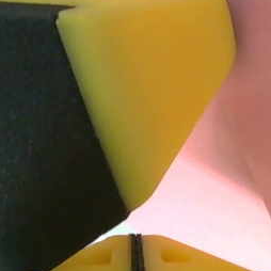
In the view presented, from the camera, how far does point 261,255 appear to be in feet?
0.36

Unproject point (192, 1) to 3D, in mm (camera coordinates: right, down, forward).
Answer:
(10, -22, 68)

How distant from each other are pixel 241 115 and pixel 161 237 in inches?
1.24

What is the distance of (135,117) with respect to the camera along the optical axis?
0.202 feet

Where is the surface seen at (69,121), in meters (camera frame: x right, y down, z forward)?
(-0.009, -0.002, 0.058)

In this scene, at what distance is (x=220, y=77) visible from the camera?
79mm

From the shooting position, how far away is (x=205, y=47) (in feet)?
0.24

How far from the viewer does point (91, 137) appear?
0.06 metres

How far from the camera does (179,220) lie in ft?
0.41

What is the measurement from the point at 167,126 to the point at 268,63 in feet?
0.09

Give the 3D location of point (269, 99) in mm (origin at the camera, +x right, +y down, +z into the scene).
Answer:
(28, -7, 87)

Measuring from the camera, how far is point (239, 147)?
98mm

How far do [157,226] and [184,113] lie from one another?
0.07m

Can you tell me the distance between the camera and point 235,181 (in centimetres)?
10.4

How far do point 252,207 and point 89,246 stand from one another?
0.144 feet

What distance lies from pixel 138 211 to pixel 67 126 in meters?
0.08

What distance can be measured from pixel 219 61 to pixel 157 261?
3.8 centimetres

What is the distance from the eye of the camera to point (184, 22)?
0.220 feet
